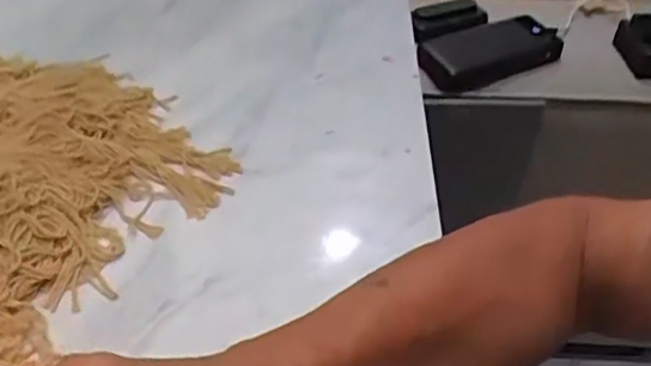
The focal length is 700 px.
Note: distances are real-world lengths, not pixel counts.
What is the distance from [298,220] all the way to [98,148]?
0.519 ft

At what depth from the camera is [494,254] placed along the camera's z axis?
0.37 metres

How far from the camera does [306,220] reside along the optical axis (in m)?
0.51

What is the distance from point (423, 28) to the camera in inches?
31.25

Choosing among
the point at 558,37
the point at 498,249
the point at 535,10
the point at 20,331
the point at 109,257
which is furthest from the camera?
the point at 535,10

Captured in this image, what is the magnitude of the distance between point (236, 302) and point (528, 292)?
18.0 cm

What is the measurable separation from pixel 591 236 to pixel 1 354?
0.33m

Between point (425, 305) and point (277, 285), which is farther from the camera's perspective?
point (277, 285)

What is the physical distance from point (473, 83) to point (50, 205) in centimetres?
46.1

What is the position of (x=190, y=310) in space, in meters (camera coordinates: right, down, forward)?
(-0.082, 0.078, 0.428)

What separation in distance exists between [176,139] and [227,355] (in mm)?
282

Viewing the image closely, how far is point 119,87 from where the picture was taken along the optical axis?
575mm

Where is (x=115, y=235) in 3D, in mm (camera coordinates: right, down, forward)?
(-141, 35, 469)

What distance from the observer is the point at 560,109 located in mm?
734

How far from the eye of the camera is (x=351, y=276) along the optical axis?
1.580 feet

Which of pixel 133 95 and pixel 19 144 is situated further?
pixel 133 95

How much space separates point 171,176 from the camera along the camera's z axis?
0.51 meters

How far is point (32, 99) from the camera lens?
0.55 meters

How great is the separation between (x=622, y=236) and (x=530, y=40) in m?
0.46

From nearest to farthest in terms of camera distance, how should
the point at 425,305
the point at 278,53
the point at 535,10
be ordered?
the point at 425,305, the point at 278,53, the point at 535,10

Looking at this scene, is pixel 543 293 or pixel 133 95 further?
pixel 133 95

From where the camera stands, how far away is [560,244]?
37.1 cm

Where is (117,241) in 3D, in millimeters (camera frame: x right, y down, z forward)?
(-139, 39, 466)
